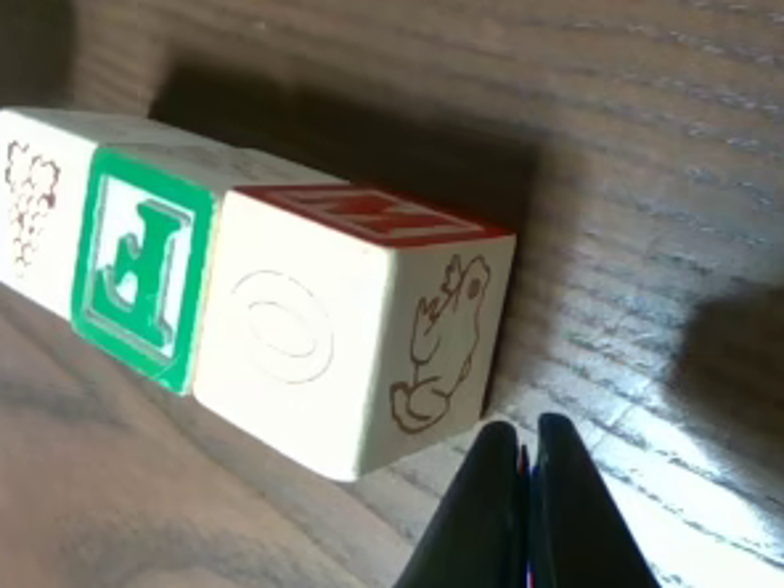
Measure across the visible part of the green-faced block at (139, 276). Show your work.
True size ≈ 2.9 cm
Edges: (126, 364), (156, 168)
Size in pixels = √((156 - 126)² + (364 - 168)²) = 198 px
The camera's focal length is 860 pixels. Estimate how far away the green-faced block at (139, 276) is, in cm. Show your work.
Depth = focal length · true size / size in pixels = 860 · 2.9 / 198 = 12.6 cm
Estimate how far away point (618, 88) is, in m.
0.116
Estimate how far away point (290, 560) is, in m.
0.150
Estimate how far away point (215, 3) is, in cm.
16.0
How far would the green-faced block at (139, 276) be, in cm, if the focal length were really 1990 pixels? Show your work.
Depth = focal length · true size / size in pixels = 1990 · 2.9 / 198 = 29.1 cm
